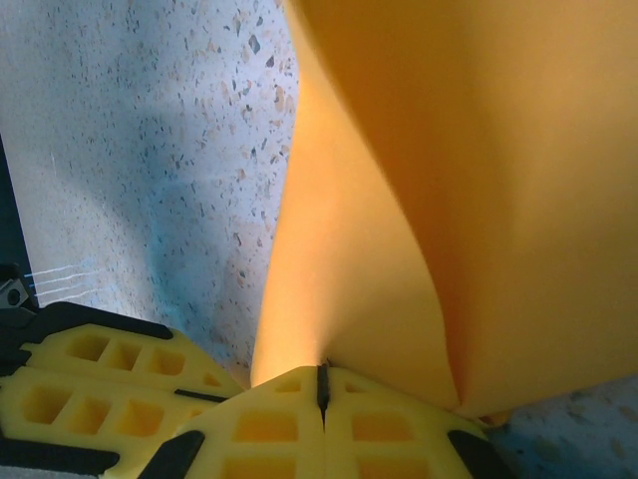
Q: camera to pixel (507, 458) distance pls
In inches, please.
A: About 2.5 in.
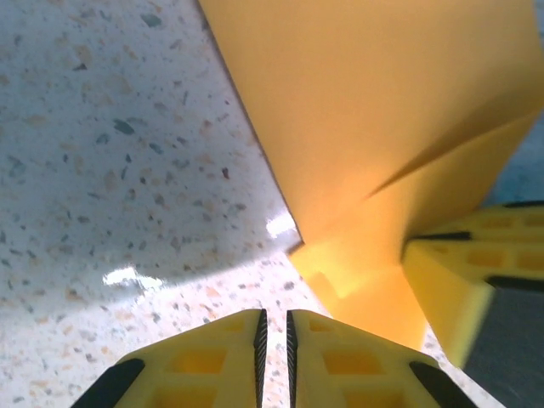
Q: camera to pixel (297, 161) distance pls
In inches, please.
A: About 4.0 in.
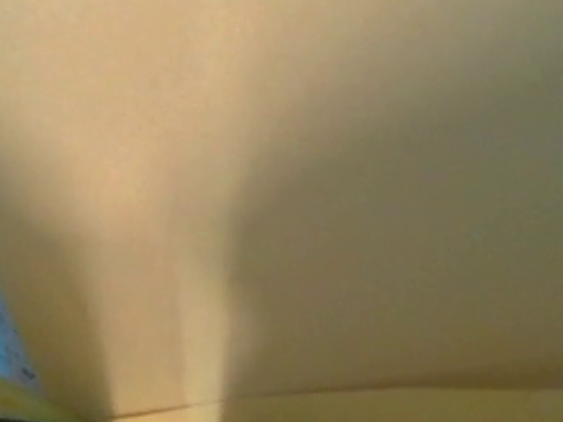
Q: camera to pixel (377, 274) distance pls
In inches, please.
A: About 2.9 in.
